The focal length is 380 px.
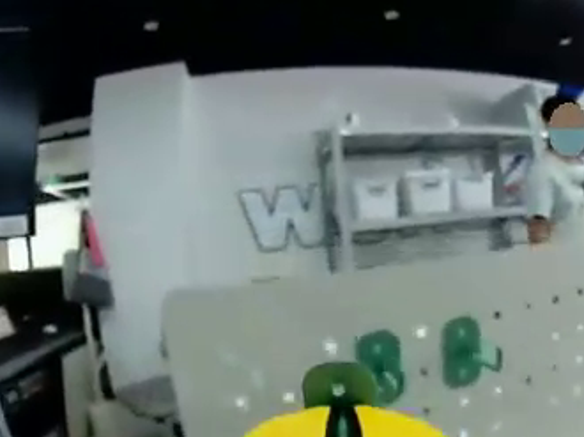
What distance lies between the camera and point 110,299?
2235 mm

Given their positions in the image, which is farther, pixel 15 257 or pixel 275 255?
pixel 15 257

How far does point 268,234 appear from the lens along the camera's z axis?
2651mm

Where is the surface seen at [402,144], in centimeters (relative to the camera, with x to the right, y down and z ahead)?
(73.0, -50.2, 240.4)

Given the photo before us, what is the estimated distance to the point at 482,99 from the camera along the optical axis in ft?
9.167

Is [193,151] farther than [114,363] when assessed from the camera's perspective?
Yes

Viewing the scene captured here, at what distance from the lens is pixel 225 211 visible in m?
2.653

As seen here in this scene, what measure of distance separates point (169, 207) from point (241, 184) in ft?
1.817

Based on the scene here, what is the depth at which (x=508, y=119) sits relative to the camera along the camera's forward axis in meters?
2.561

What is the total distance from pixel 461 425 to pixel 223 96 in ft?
9.288

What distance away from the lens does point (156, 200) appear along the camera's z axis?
241.6 centimetres

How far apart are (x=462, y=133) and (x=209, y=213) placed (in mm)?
1820

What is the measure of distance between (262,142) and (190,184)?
60.9 centimetres

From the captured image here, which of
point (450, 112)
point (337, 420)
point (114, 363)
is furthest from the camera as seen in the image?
point (450, 112)

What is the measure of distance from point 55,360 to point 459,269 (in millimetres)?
2307

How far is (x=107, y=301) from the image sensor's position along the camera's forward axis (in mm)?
2199

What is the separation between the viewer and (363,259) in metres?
2.569

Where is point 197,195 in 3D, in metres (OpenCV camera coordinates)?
(-0.675, -0.164, 2.618)

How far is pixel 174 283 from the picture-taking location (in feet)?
7.671

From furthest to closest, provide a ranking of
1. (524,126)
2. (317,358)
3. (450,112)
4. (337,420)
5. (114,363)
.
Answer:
(450,112) → (524,126) → (114,363) → (317,358) → (337,420)

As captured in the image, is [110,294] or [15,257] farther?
[15,257]

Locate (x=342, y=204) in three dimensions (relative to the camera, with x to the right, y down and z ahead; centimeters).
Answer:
(28.1, -8.0, 209.6)

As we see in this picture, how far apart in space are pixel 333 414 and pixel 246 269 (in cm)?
254.6
